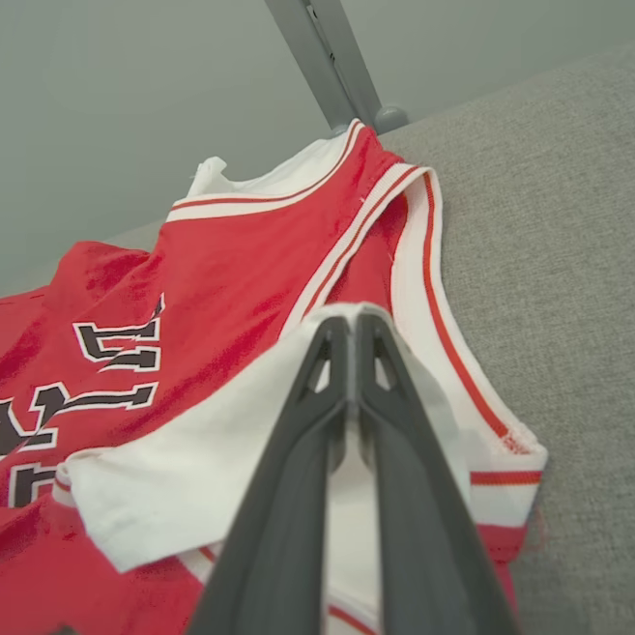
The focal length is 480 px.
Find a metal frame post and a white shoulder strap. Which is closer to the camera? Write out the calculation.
Metal frame post: pixel (316, 42), depth ≈ 53.8 cm
White shoulder strap: pixel (200, 468), depth ≈ 14.3 cm
Depths: 14.3 < 53.8
Closer to the camera: white shoulder strap
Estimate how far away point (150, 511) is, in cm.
14.2
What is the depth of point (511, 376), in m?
0.16
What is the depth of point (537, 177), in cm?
21.4
